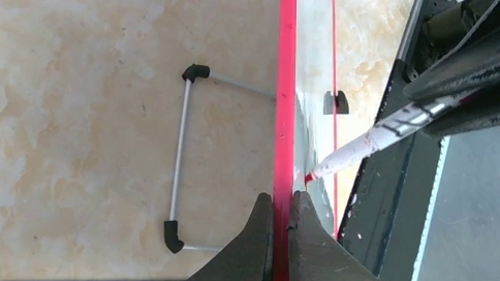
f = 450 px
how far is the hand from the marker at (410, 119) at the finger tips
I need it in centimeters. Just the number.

6.2

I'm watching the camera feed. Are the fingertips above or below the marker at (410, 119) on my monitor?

below

